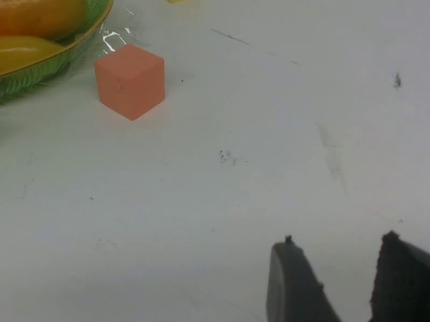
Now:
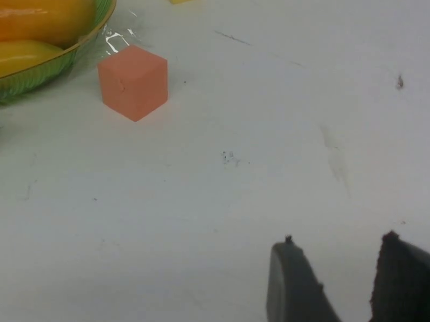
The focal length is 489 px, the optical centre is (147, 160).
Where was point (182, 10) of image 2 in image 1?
[179, 9]
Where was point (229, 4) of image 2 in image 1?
[226, 3]
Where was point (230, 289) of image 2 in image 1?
[227, 288]
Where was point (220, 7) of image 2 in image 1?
[217, 6]
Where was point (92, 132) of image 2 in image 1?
[89, 131]
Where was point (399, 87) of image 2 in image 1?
[396, 86]
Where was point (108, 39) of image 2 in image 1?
[105, 38]
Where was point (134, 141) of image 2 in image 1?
[131, 140]
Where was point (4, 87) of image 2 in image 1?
[0, 86]
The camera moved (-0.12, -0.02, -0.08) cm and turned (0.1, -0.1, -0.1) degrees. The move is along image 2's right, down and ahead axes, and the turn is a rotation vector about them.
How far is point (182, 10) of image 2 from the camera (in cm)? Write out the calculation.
In image 1: (179, 9)
Lens distortion: small
Without the rotation = (179, 9) rotated by (-0.1, 0.1, 0.1) degrees = (180, 10)
Parallax in x = 180 - 182 = -2 px, too small to triangulate
Depth by eye: about 46.2 cm
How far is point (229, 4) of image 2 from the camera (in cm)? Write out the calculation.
In image 1: (226, 3)
Lens distortion: small
Without the rotation = (226, 3) rotated by (-0.1, 0.1, 0.1) degrees = (227, 4)
Parallax in x = 227 - 229 = -2 px, too small to triangulate
Depth by eye: about 46.3 cm
